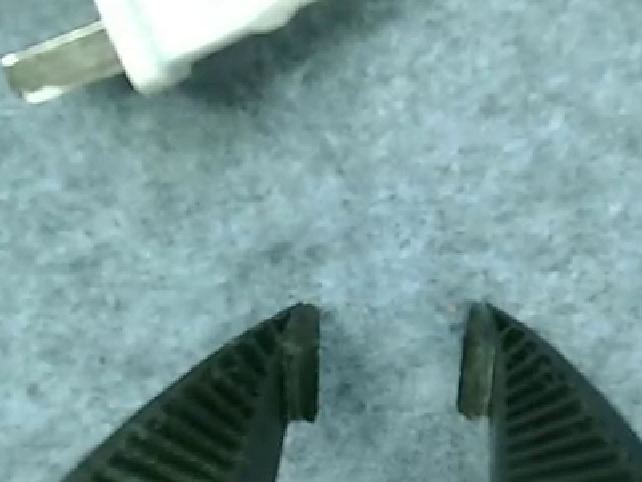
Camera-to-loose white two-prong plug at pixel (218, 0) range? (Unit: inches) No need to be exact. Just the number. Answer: 3
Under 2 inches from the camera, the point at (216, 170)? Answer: nope
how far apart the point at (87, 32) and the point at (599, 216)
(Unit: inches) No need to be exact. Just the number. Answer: 3
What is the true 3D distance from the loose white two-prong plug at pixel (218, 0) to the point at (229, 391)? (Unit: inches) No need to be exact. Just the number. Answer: 2
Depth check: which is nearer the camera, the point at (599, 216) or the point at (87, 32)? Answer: point at (87, 32)
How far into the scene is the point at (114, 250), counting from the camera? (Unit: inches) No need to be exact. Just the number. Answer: 5
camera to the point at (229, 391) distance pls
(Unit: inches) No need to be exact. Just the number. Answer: 4
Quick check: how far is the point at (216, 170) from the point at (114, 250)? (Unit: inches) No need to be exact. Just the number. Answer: 1
